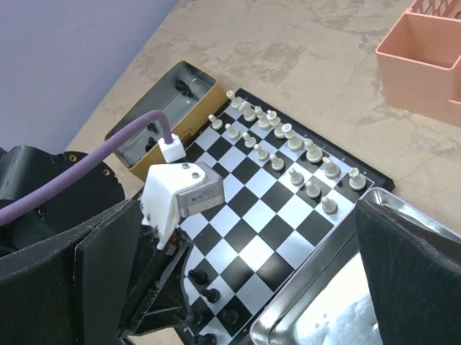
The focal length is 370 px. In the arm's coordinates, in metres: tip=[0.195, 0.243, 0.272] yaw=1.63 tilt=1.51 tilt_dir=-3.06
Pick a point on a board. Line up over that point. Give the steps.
Board: pixel (257, 235)
Going straight down, the gripper lands at: (365, 329)
Error right in the picture: about -0.101 m
Error up in the picture: about 0.109 m
Picture right, in the arm's axes = (cos(yaw), sin(yaw)) = (cos(1.63), sin(1.63)) = (-0.059, 0.998)
Picture up, in the arm's axes = (-sin(yaw), cos(yaw)) = (-0.998, -0.059)
Move = error right * picture right + error up * picture up = -0.101 * (-0.059, 0.998) + 0.109 * (-0.998, -0.059) = (-0.103, -0.107) m
Target = tip + move = (0.195, 0.243) + (-0.103, -0.107) = (0.092, 0.136) m
Length of the move = sqrt((-0.103)^2 + (-0.107)^2) = 0.149 m
Lined up before the move (within 0.02 m)? 0.149 >= 0.02, so no
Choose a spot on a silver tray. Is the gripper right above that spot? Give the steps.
Silver tray: pixel (313, 328)
Going straight down, the gripper lands at: (365, 329)
Error right in the picture: about -0.050 m
Error up in the picture: about 0.006 m
Picture right, in the arm's axes = (cos(yaw), sin(yaw)) = (cos(1.63), sin(1.63)) = (-0.059, 0.998)
Picture up, in the arm's axes = (-sin(yaw), cos(yaw)) = (-0.998, -0.059)
Move = error right * picture right + error up * picture up = -0.050 * (-0.059, 0.998) + 0.006 * (-0.998, -0.059) = (-0.003, -0.050) m
Target = tip + move = (0.195, 0.243) + (-0.003, -0.050) = (0.192, 0.193) m
Length of the move = sqrt((-0.003)^2 + (-0.050)^2) = 0.050 m
Lined up (within 0.02 m)? 0.050 >= 0.02, so no
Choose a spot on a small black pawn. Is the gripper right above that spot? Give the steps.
Small black pawn: pixel (210, 294)
Going straight down, the gripper lands at: (365, 329)
Error right in the picture: about -0.158 m
Error up in the picture: about 0.048 m
Picture right, in the arm's axes = (cos(yaw), sin(yaw)) = (cos(1.63), sin(1.63)) = (-0.059, 0.998)
Picture up, in the arm's axes = (-sin(yaw), cos(yaw)) = (-0.998, -0.059)
Move = error right * picture right + error up * picture up = -0.158 * (-0.059, 0.998) + 0.048 * (-0.998, -0.059) = (-0.039, -0.161) m
Target = tip + move = (0.195, 0.243) + (-0.039, -0.161) = (0.156, 0.082) m
Length of the move = sqrt((-0.039)^2 + (-0.161)^2) = 0.166 m
Lined up (within 0.02 m)? 0.166 >= 0.02, so no
